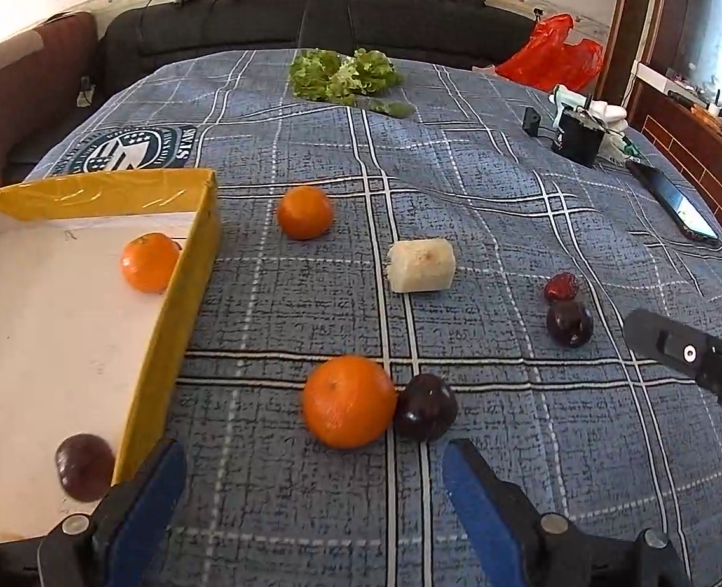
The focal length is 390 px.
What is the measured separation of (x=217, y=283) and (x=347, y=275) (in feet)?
0.244

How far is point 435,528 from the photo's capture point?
13.4cm

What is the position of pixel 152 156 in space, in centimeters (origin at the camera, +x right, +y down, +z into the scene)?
(-18.8, -13.3, 31.1)

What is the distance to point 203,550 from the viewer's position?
4.56 inches

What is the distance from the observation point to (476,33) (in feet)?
3.918

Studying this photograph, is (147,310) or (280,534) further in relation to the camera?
(147,310)

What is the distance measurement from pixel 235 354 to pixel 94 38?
1.831m

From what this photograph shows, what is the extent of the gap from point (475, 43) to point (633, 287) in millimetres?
1355

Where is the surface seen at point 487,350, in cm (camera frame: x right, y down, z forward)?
(6.7, 2.8, 19.8)

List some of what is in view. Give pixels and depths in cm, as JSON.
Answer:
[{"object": "dark plum", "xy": [425, 407], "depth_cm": 15.3}, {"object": "bed", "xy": [508, 196], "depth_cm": 30.4}]

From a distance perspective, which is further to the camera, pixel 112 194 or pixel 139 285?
pixel 112 194

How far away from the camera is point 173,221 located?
0.235 metres

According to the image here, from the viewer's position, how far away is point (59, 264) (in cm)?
20.2

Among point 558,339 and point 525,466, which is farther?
point 558,339

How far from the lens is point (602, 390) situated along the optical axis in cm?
18.8

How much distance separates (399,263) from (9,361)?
22.7 cm

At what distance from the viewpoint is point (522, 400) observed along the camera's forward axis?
17.9cm

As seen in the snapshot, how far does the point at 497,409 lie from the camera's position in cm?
17.5
